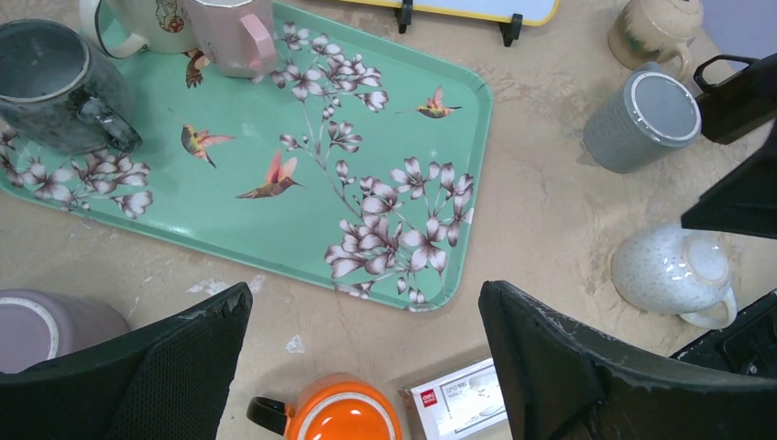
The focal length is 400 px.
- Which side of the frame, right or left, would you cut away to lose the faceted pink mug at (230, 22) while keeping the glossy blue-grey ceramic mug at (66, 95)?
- right
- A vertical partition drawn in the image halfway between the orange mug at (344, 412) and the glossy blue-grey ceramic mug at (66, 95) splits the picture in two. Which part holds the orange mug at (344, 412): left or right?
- right
